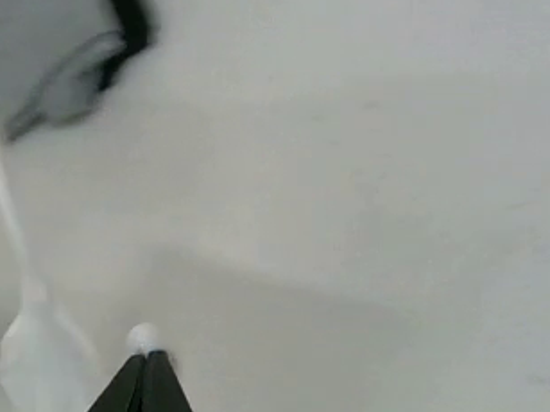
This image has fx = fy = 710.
how about the surface at 99,154, is it farther than 100 cm from the camera
(Y/N)
N
Okay, the surface at 242,355 versus the surface at 362,17: which one's closer to the camera?
The nearer to the camera, of the surface at 242,355 and the surface at 362,17, is the surface at 242,355.
From the camera, how far is the surface at 472,330?
Along the camera's viewing axis, the surface at 472,330 is 43.0 cm out.
Report the depth value at the surface at 9,86.
The surface at 9,86 lies at roughly 67.6 cm from the camera.
